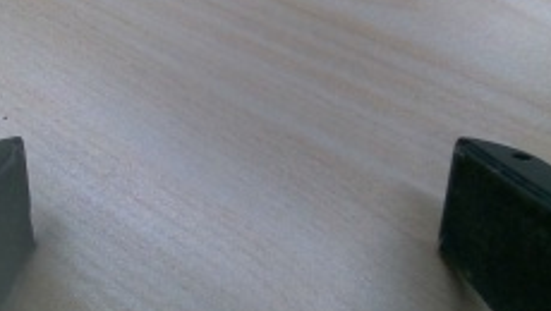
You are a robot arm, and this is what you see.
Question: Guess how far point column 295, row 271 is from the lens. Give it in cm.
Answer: The z-distance from the camera to point column 295, row 271 is 10.2 centimeters.

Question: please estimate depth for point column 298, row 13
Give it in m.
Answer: Relative to the camera, point column 298, row 13 sits at a depth of 0.131 meters.

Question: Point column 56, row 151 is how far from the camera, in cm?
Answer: Point column 56, row 151 has a depth from the camera of 10.6 centimeters.

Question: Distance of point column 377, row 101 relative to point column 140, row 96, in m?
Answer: Point column 140, row 96 and point column 377, row 101 are 0.054 meters apart.

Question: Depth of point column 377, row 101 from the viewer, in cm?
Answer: The camera sees point column 377, row 101 at a depth of 12.2 centimeters.

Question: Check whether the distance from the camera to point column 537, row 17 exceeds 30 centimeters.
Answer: no

